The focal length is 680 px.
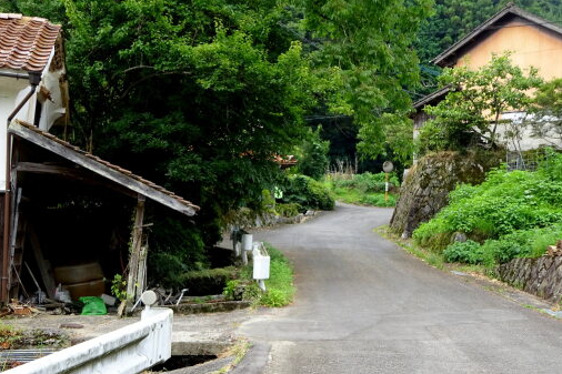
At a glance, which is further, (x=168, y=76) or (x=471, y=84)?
(x=471, y=84)

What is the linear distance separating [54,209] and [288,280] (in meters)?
5.91

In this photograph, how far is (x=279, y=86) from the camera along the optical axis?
1634cm

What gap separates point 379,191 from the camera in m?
52.4

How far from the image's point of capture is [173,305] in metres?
13.6

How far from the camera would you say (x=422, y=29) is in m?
51.1

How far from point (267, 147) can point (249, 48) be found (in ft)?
11.9

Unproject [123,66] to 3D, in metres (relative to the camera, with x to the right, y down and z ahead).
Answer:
(-3.78, -2.91, 16.61)

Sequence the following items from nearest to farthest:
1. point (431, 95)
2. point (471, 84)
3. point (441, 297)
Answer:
point (441, 297) < point (471, 84) < point (431, 95)

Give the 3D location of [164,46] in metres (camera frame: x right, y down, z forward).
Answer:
(-2.60, -3.17, 15.48)

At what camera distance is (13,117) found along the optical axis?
492 inches

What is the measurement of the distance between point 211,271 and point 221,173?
7.87 feet

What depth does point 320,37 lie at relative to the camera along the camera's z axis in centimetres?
2029

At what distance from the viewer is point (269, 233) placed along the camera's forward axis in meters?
32.5

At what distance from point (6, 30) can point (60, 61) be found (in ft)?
5.44

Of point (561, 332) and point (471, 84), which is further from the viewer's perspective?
point (471, 84)

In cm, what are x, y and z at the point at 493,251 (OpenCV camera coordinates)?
(551, 167, 1746)

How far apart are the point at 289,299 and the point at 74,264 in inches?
203

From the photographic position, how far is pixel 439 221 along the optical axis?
22308 mm

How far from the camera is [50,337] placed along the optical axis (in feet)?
33.0

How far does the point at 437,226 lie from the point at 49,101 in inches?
491

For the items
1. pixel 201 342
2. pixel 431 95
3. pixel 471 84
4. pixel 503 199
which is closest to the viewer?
pixel 201 342

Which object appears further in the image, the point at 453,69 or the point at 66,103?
the point at 453,69
